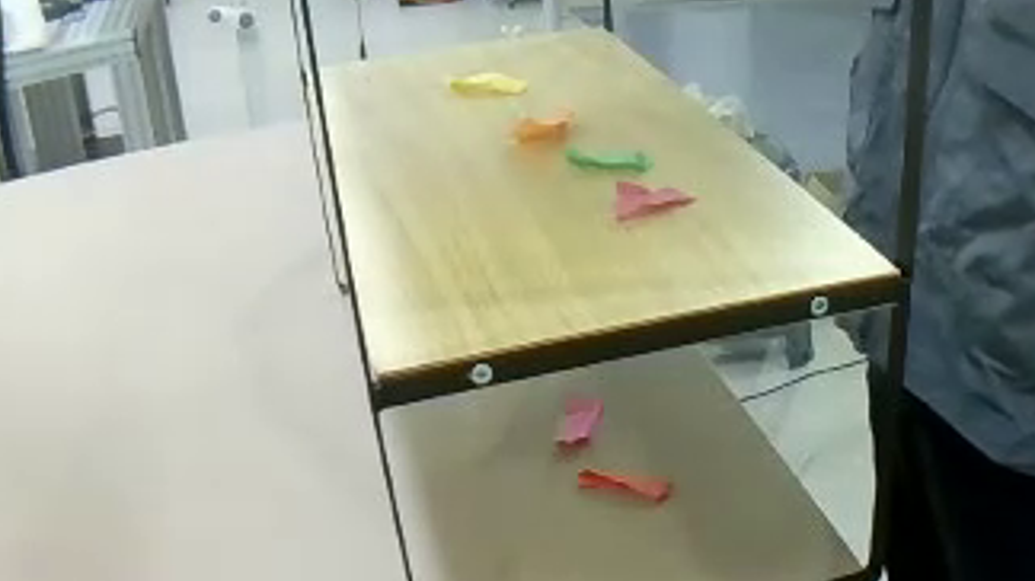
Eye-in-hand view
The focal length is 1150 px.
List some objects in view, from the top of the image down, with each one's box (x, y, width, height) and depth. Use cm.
1. orange paper scrap: [511, 112, 64, 32], 57.1 cm
2. red paper scrap: [613, 182, 80, 38], 49.3 cm
3. red paper scrap: [556, 399, 48, 51], 64.1 cm

